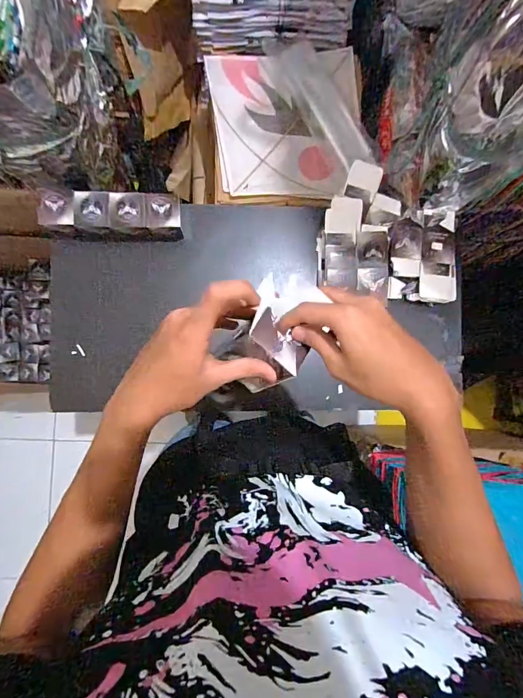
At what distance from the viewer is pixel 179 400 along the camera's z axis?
337mm

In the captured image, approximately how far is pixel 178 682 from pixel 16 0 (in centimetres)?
65.0

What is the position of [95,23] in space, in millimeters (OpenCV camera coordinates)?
(-260, -510, 594)

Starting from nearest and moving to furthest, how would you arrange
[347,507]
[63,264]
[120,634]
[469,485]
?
[120,634] < [469,485] < [347,507] < [63,264]

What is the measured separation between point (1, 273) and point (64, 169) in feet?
2.63

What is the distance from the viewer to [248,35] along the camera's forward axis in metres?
0.89

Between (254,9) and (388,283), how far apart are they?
69.7 centimetres

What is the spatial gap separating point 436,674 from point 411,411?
0.535ft

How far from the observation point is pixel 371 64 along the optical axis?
86.8 centimetres

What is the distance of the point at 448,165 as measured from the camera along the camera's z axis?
0.67 m

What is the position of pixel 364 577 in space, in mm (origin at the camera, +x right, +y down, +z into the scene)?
(71, 158, 263)

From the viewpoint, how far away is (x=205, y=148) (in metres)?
1.10

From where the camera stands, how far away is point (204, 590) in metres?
0.24

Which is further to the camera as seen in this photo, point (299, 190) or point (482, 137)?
point (299, 190)

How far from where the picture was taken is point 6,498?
59.31 inches

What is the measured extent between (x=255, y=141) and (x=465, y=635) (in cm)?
91.3

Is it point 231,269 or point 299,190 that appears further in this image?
point 299,190

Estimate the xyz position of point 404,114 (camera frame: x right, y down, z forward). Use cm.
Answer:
(31.2, -50.9, 82.4)

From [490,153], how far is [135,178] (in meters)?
1.03

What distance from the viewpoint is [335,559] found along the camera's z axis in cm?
27.2

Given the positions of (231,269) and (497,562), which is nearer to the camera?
(497,562)

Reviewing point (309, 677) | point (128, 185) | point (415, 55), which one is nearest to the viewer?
point (309, 677)

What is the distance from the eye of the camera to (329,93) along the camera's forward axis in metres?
0.86
